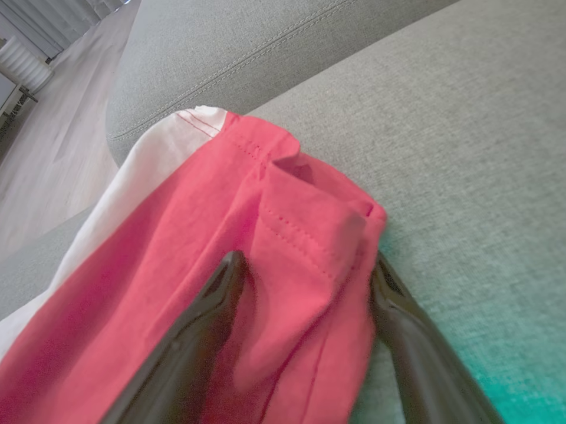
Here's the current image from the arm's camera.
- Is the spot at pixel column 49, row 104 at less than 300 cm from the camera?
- Yes
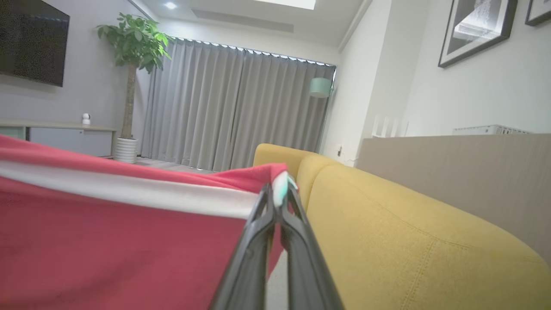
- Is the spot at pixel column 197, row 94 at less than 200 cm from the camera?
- No
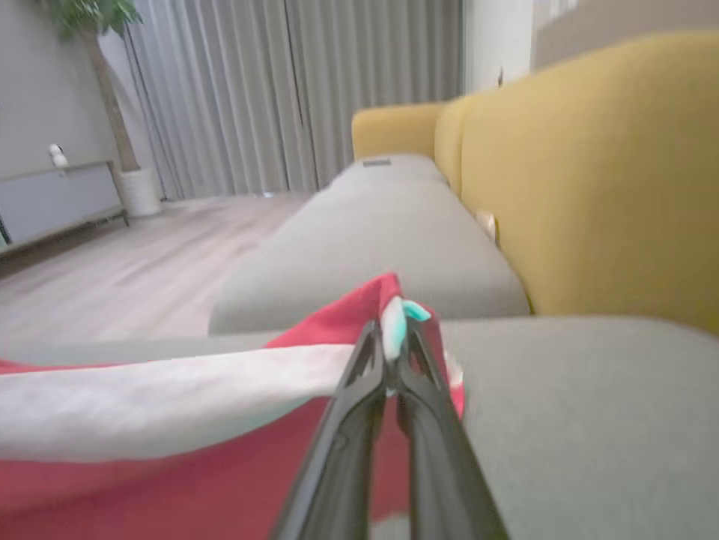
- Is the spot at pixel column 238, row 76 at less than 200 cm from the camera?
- No
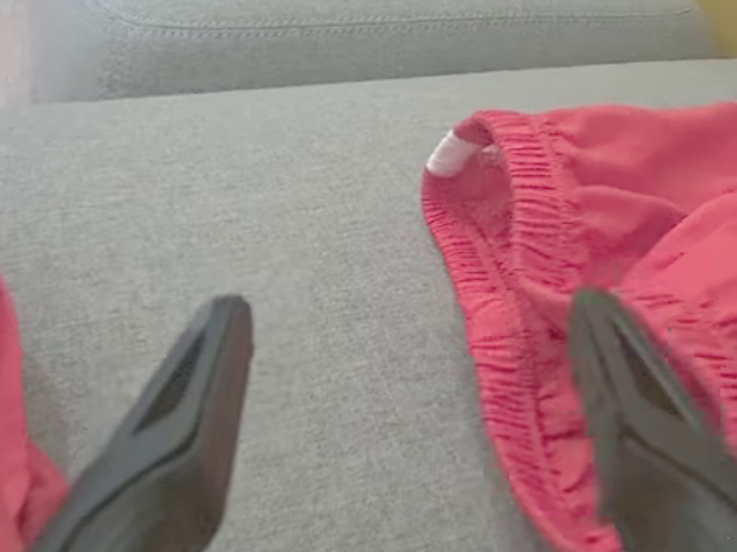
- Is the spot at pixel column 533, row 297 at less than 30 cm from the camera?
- Yes
